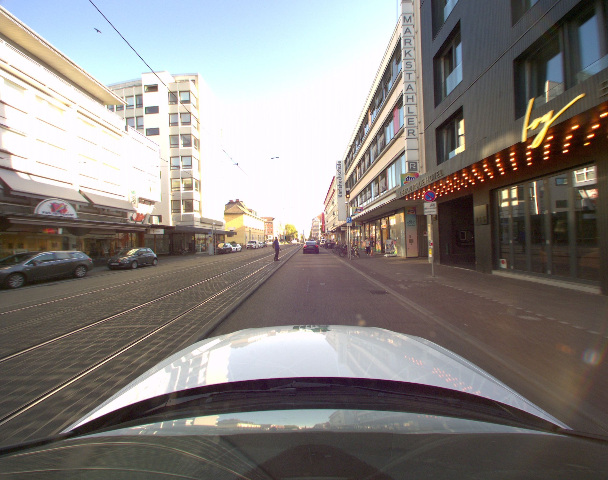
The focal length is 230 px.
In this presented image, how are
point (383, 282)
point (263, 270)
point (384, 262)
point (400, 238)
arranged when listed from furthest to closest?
point (400, 238), point (384, 262), point (263, 270), point (383, 282)

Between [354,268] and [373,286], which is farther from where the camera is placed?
[354,268]

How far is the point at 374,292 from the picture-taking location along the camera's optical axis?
674 cm

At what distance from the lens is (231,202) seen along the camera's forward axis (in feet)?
245

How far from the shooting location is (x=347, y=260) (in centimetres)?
1685

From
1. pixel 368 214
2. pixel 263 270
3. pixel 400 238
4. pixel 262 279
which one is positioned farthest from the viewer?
pixel 368 214

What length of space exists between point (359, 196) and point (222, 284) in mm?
23436

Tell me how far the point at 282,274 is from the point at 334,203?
46.9m

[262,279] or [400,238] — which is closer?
[262,279]

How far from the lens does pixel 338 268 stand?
12317 millimetres

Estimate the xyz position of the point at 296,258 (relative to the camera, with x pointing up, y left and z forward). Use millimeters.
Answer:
(-1709, 1042, 19572)

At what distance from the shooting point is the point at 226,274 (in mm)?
10532

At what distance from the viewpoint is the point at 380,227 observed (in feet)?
67.3

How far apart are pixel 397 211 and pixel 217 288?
1319cm

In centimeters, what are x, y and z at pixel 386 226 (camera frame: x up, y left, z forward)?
(100, -650, 1882)

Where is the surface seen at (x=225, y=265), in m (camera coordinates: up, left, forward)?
(-1.80, 5.68, 15.52)

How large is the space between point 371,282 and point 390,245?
965 centimetres

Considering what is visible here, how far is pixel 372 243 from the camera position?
17.9 metres

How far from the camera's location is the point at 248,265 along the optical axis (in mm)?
14335

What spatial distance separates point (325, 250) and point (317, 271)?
22.3m

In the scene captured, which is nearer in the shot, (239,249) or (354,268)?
(354,268)

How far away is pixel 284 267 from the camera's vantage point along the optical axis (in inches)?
516

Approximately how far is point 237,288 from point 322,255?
53.8ft
